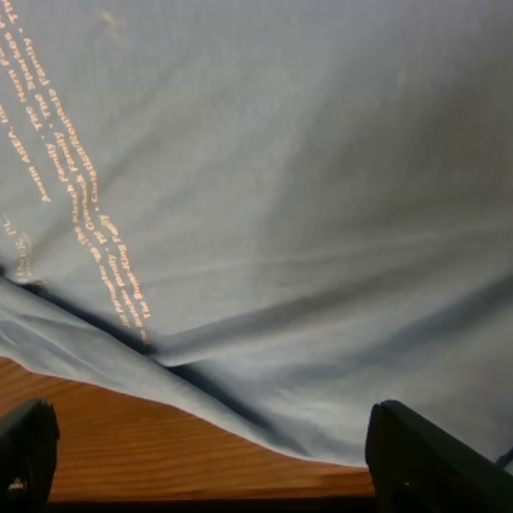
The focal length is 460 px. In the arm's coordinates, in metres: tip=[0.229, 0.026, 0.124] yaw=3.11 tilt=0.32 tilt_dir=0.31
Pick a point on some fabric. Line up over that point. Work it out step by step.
Fabric: pixel (277, 213)
Going straight down, the gripper lands at: (303, 186)
Gap right in the image: about -0.011 m
Gap up in the image: about -0.014 m
Image right, in the arm's axes = (cos(yaw), sin(yaw)) = (cos(3.11), sin(3.11)) = (-1.000, 0.032)
Image up, in the arm's axes = (-sin(yaw), cos(yaw)) = (-0.032, -1.000)
Move = gap right * image right + gap up * image up = -0.011 * (-1.000, 0.032) + (-0.014) * (-0.032, -1.000) = (0.011, 0.014) m
Goal = tip + move = (0.229, 0.026) + (0.011, 0.014) = (0.240, 0.040) m
Length of the move = sqrt(0.011^2 + 0.014^2) = 0.018 m
Lined up to begin with (within 0.02 m)? 0.018 < 0.02, so yes
